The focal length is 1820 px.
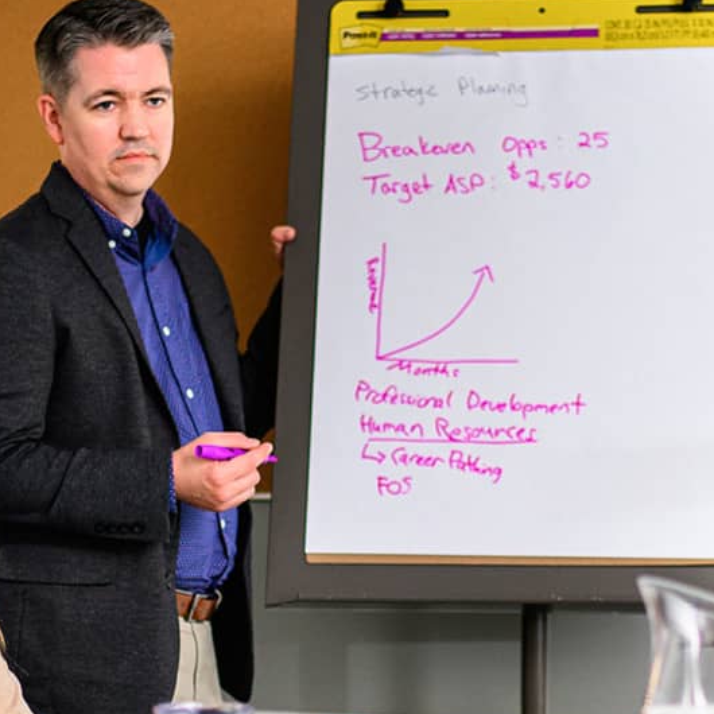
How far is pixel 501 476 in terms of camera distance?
2.90 meters

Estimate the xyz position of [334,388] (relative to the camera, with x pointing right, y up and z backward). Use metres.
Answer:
(-0.04, -0.05, -3.01)

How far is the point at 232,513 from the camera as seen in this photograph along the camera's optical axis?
10.1 ft

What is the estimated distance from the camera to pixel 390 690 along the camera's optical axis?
3.35 metres

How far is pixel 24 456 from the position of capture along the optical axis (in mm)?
2792

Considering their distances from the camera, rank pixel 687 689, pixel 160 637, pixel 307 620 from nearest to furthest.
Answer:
pixel 687 689, pixel 160 637, pixel 307 620

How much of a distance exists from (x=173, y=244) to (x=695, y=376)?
921 mm

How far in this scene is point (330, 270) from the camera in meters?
3.07

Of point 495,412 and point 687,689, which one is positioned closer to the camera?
point 687,689

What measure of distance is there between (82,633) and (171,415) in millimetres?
387

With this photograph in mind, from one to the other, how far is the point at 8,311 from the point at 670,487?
107 centimetres

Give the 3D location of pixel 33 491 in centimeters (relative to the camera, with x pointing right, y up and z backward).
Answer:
(-48, -20, -276)

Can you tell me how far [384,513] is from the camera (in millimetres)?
2933

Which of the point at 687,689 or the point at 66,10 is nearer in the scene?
the point at 687,689

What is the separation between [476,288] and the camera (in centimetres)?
298

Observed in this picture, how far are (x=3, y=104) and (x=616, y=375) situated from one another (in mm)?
1546

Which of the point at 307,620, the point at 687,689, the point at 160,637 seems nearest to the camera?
the point at 687,689

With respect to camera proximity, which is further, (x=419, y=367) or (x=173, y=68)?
(x=173, y=68)

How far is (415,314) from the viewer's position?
300cm

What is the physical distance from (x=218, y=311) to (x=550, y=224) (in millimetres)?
592

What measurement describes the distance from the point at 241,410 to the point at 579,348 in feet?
1.94

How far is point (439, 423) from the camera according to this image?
2.94 m

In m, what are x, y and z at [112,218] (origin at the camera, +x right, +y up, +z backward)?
(-0.40, 0.22, -3.06)
